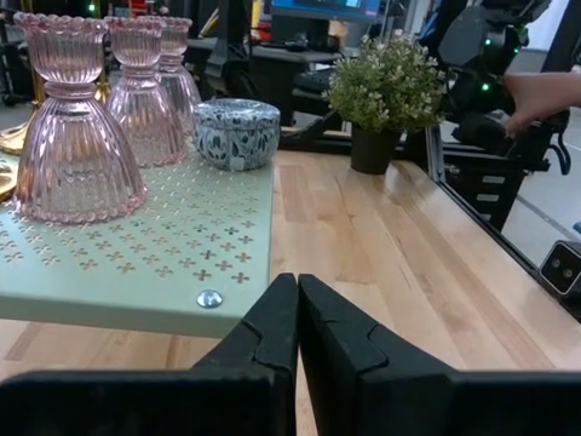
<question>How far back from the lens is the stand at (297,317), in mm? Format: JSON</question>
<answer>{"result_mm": 80}</answer>
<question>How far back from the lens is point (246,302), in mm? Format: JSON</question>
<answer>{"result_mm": 151}</answer>
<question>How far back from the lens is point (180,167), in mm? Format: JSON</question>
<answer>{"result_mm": 272}</answer>
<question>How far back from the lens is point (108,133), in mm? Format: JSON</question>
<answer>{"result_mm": 195}</answer>
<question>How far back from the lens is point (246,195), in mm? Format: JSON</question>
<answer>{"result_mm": 239}</answer>
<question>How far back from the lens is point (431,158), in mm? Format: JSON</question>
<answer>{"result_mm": 719}</answer>
